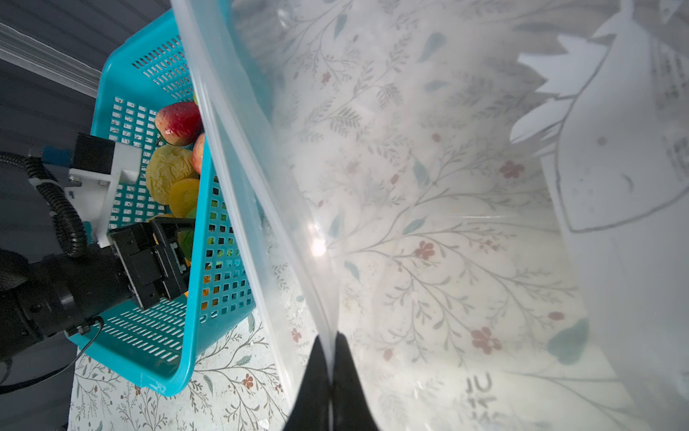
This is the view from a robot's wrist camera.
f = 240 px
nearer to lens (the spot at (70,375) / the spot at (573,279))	the spot at (573,279)
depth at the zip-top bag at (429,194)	8.6 inches
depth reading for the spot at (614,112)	6.6 inches
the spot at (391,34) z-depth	10.1 inches
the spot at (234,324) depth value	9.7 inches
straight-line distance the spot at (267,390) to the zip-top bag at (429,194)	10.4 inches
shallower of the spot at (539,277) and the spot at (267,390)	the spot at (539,277)
